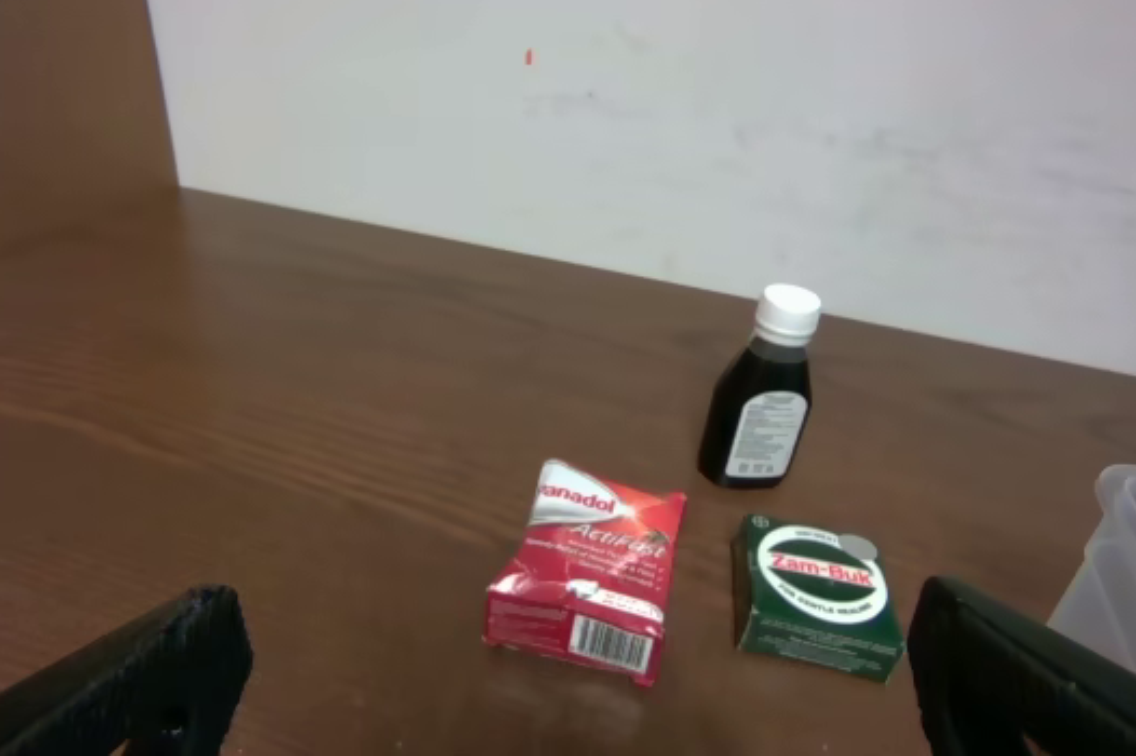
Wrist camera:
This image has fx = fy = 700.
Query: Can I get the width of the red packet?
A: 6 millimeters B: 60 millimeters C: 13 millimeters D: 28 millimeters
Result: B
